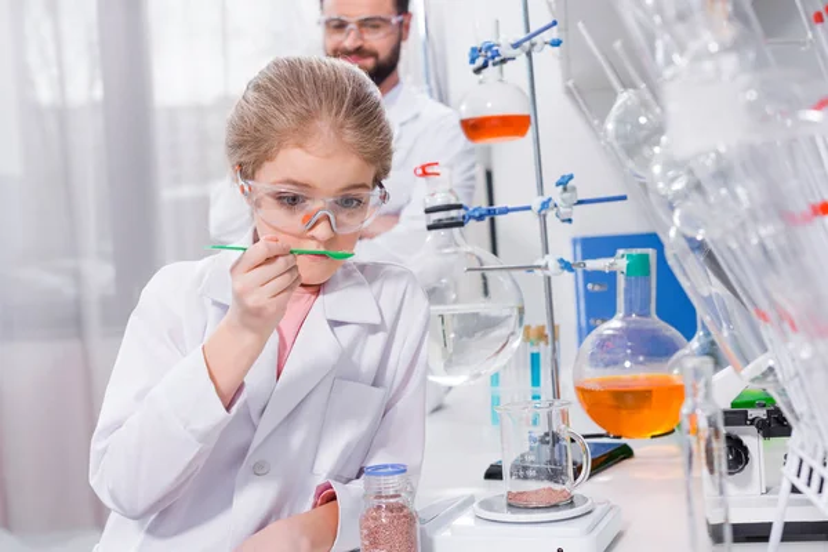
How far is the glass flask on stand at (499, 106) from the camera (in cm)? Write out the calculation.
Edge pixels: (458, 110), (530, 110)
Real span ≈ 14.3 cm
Span in the image = 530 − 458 = 72 px
Focal length ≈ 940 px
Distance = focal length × real span / span in the image = 940 × 14.3 / 72 = 186.7 cm
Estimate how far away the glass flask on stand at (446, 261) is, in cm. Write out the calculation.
Edge pixels: (436, 162), (470, 381)
Real span ≈ 37.8 cm
Span in the image = √((470 − 436)² + (381 − 162)²) = 222 px
Distance = focal length × real span / span in the image = 940 × 37.8 / 222 = 160.1 cm
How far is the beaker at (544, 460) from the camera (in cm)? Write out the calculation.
Edge pixels: (543, 400), (543, 508)
Real span ≈ 12.5 cm
Span in the image = 508 − 400 = 108 px
Distance = focal length × real span / span in the image = 940 × 12.5 / 108 = 108.8 cm
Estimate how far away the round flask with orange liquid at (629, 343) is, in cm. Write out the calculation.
Edge pixels: (634, 249), (626, 438)
Real span ≈ 26.4 cm
Span in the image = √((634 − 626)² + (438 − 249)²) = 189 px
Distance = focal length × real span / span in the image = 940 × 26.4 / 189 = 131.3 cm
